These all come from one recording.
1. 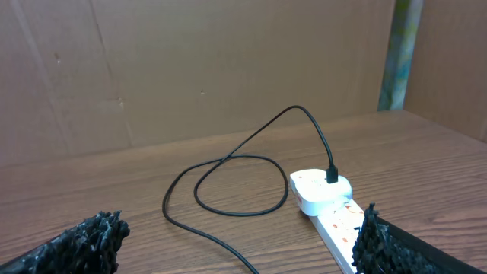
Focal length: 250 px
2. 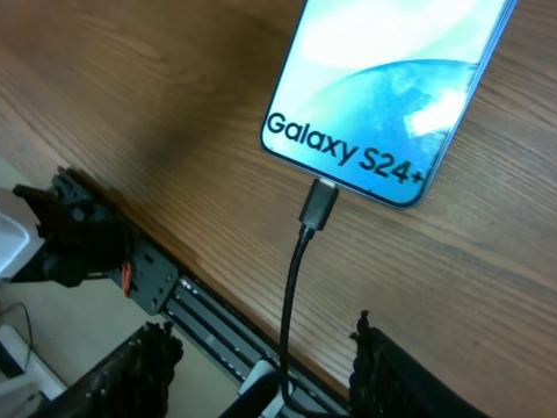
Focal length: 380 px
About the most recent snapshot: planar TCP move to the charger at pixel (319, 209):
Right 22 millimeters, then up 2 millimeters.
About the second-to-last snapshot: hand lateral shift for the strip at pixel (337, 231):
Right 113 millimeters.
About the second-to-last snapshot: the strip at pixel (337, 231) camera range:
290 millimeters.
